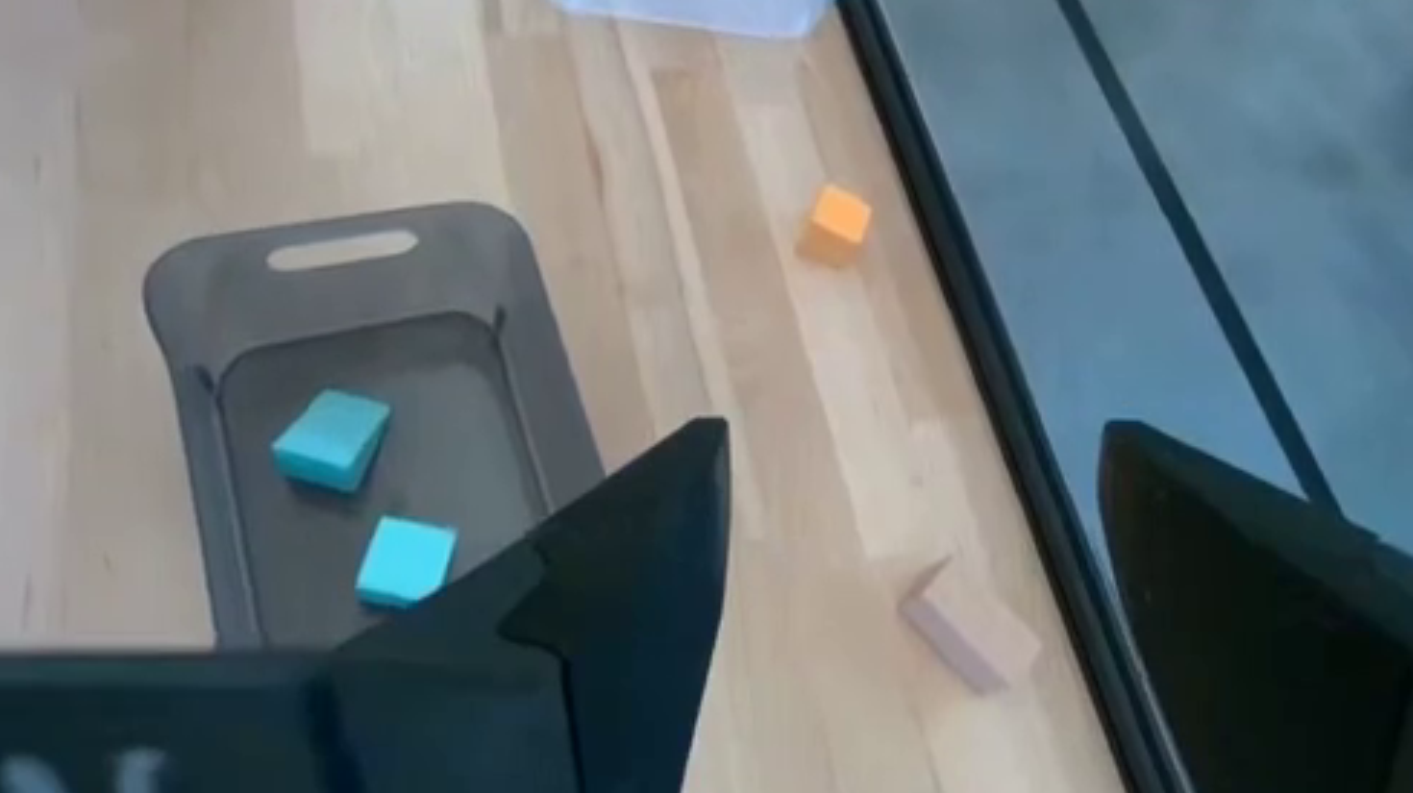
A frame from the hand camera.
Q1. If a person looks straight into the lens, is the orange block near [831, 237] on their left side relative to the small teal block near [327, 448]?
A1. yes

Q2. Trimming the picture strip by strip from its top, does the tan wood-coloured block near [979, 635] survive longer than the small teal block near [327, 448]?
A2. yes

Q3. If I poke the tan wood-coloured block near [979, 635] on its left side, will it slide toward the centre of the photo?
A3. no

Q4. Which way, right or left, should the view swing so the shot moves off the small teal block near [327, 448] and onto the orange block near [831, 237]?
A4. right

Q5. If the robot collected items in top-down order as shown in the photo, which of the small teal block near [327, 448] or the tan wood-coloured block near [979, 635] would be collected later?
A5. the tan wood-coloured block

